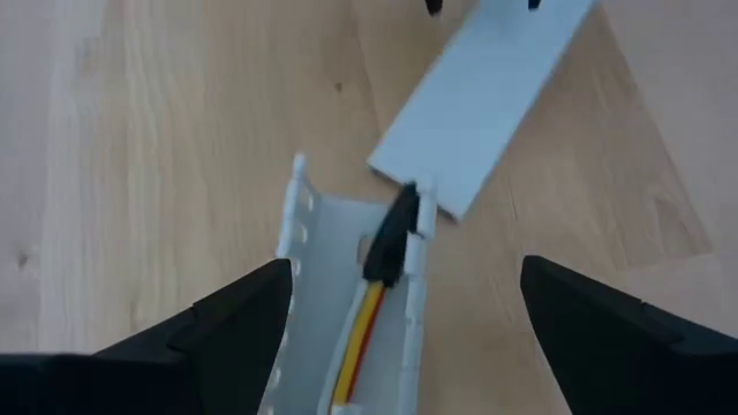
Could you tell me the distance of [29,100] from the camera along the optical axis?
0.203 m

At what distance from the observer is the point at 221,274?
0.559 feet

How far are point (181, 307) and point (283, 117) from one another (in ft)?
0.338

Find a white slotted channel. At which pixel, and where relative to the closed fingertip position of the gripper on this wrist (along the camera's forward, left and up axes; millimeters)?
[329, 249], offset (60, 30, 2)

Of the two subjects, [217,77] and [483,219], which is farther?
[217,77]

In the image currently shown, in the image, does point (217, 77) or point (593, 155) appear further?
point (217, 77)

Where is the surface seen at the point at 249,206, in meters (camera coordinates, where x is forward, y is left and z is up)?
(0.179, 0.059, 0.002)

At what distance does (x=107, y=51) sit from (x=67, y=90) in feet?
0.101

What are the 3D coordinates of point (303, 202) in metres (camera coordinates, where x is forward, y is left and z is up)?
(0.177, 0.032, 0.004)

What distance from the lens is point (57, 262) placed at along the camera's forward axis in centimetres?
17.6

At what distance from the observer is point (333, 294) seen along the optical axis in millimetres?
164

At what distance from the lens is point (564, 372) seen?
87mm

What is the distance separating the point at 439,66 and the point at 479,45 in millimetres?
24

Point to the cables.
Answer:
(371, 311)

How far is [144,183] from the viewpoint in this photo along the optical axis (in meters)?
0.185

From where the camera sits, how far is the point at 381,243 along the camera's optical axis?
0.501 ft

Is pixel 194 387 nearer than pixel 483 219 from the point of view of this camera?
Yes

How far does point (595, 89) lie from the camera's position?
0.609 feet

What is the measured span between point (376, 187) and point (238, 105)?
3.39 inches
